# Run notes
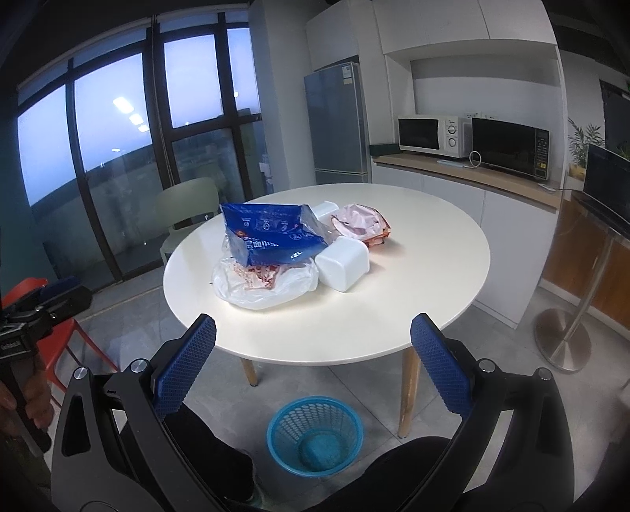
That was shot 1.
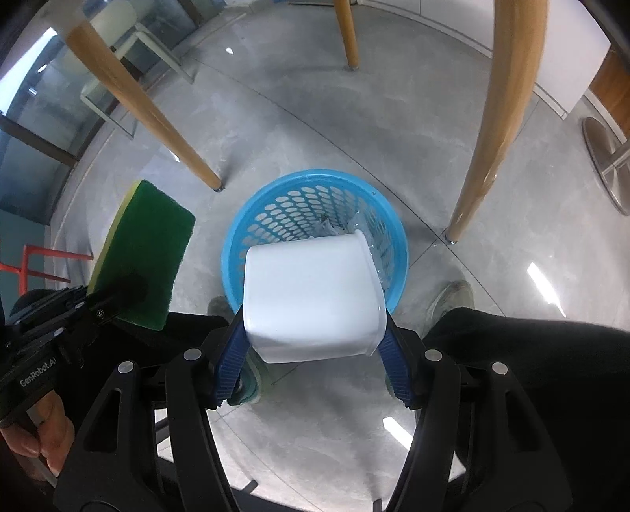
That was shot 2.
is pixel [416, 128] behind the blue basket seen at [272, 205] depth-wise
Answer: Yes
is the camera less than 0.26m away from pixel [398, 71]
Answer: No
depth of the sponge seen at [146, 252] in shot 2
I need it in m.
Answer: About 0.124m
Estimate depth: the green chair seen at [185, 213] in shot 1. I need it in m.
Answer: About 1.580m
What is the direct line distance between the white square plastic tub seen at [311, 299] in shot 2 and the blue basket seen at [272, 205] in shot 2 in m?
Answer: About 0.323m
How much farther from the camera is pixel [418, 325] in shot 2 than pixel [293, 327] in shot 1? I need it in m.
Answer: 0.204m
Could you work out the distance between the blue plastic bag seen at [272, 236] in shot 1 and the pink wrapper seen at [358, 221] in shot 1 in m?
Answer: About 0.151m
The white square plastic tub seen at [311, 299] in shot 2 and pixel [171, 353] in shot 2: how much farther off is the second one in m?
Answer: About 0.208m
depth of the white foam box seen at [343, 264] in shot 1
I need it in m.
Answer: About 0.327m
